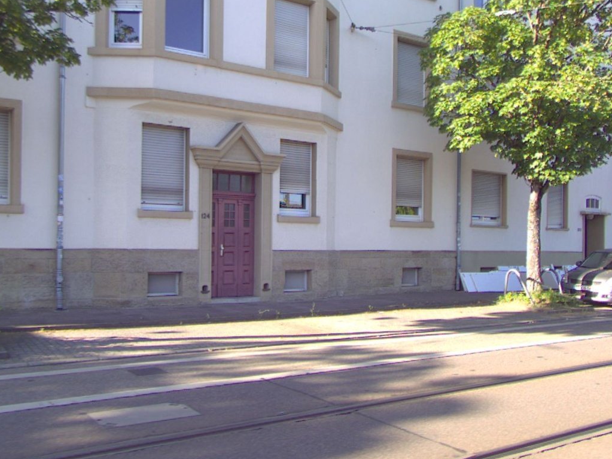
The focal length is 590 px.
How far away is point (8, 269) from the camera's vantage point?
1042 centimetres

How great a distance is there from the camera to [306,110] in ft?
45.8

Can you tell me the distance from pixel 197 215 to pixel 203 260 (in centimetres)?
94

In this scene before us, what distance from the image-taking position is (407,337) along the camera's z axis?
33.3 feet

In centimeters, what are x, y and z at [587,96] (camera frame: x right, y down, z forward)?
(546, -251, 1241)

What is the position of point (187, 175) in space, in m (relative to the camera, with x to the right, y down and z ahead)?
(-2.56, -1.13, 12.45)

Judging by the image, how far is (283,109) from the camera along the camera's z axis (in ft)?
44.4

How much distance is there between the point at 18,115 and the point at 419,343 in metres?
8.18

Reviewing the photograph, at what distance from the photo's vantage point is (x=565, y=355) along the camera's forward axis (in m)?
8.62

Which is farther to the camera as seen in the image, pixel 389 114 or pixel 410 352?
pixel 389 114

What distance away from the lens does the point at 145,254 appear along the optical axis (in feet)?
38.7

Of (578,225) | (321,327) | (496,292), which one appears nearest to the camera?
(321,327)

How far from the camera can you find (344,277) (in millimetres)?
15554

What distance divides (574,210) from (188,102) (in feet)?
51.4

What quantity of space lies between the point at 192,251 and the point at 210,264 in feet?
2.74

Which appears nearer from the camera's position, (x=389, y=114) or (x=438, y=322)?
(x=438, y=322)

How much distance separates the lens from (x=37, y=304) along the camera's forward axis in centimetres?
1073

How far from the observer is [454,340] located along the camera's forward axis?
383 inches

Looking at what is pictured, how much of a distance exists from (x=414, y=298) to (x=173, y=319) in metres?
6.51

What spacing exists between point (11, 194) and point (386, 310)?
8253 millimetres

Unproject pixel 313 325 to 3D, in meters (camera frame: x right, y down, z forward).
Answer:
(0.11, 1.71, 11.03)

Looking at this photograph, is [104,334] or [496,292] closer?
[104,334]

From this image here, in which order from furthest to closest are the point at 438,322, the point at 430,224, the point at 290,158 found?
the point at 430,224, the point at 290,158, the point at 438,322
